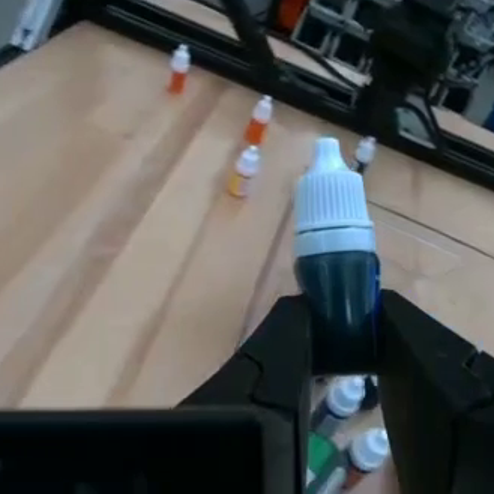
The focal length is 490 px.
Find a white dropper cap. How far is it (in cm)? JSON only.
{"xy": [332, 222], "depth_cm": 10.0}
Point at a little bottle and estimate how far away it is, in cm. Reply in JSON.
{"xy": [250, 161], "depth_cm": 39.7}
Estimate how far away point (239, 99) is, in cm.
53.7
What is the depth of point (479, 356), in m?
0.073
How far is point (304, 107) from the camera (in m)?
0.567
